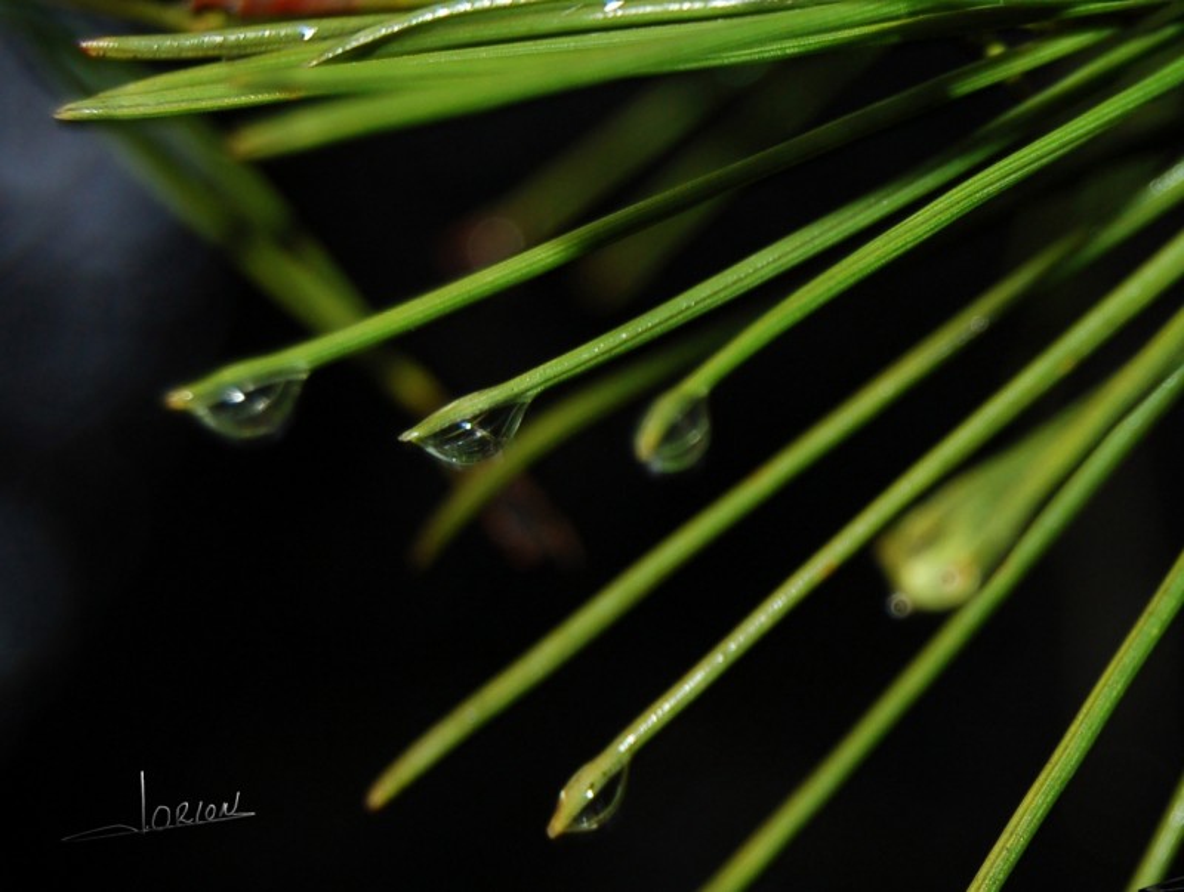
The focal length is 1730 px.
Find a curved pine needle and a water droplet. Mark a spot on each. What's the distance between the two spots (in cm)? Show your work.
Curved pine needle: at (631, 219), depth ≈ 5.3 cm
Water droplet: at (250, 407), depth ≈ 6.1 cm
Offset in the image plane ≈ 1.4 cm
Depth offset = 6.1 − 5.3 = 0.8 cm
Distance = √(offset in the image plane² + depth offset²) = √(1.4² + 0.8²) = 1.6 cm
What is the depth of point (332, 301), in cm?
8.2
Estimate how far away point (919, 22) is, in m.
0.055
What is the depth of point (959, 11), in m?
0.056
